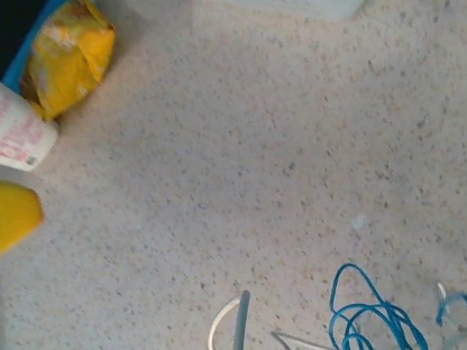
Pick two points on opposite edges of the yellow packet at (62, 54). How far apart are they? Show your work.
Physical size ≈ 7.8 cm
Opposite edges: (40, 30), (94, 89)
Size in pixels = sqrt((94 - 40)^2 + (89 - 30)^2) = 80 px
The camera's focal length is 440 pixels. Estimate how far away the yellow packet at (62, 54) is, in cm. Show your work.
Distance from the camera = focal length * physical size / size in pixels = 440 * 7.8 / 80 = 42.9 cm
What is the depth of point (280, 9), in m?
0.33
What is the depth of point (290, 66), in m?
0.33
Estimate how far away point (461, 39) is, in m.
0.27
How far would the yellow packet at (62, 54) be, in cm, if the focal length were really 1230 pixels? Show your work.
Distance from the camera = focal length * physical size / size in pixels = 1230 * 7.8 / 80 = 119.9 cm
